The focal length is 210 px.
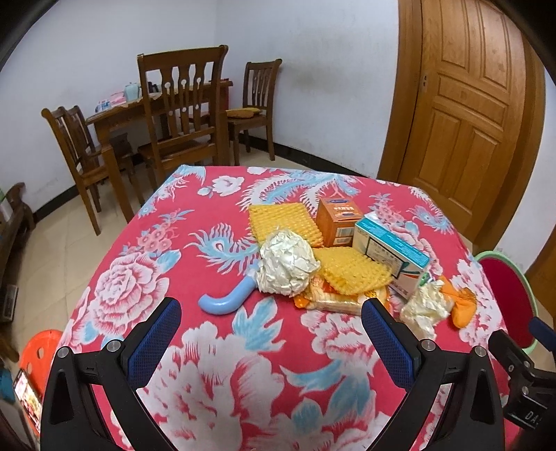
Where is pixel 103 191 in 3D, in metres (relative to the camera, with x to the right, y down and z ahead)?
(-1.659, -0.452, 1.571)

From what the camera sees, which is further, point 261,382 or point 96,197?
point 96,197

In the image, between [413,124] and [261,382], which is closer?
[261,382]

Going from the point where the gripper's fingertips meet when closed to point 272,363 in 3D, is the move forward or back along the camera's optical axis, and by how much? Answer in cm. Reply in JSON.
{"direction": "forward", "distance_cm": 2.5}

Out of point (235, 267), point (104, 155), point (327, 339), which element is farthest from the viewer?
point (104, 155)

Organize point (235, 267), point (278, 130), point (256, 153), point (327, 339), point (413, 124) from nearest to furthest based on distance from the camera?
point (327, 339)
point (235, 267)
point (413, 124)
point (278, 130)
point (256, 153)

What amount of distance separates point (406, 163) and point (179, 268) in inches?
64.70

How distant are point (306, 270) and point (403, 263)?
94 millimetres

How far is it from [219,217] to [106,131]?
94.6 centimetres

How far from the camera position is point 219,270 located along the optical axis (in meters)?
0.229

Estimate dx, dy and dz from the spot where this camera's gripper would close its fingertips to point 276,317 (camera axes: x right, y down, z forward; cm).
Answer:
(0.3, 3.9, 5.8)

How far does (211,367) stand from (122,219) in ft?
4.973

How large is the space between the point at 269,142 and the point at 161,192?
1554mm

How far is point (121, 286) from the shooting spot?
0.202 m

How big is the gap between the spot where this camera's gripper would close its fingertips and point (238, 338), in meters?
0.074

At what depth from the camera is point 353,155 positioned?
4.525 ft

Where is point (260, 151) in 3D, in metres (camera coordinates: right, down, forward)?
(-0.131, -0.857, 2.000)

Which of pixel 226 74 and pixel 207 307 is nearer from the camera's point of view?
pixel 207 307

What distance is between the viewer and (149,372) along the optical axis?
0.213ft

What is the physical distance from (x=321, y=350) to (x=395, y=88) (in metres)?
1.395

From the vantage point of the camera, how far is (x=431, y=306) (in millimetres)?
137

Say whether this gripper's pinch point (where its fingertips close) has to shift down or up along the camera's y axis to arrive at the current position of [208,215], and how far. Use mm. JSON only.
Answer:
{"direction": "up", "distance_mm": 67}

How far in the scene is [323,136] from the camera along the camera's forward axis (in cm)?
147.7

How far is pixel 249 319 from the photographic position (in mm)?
186

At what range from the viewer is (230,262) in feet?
0.772

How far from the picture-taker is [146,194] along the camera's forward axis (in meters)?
1.424

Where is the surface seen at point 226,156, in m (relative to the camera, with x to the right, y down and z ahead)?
(-0.311, -0.538, 1.329)
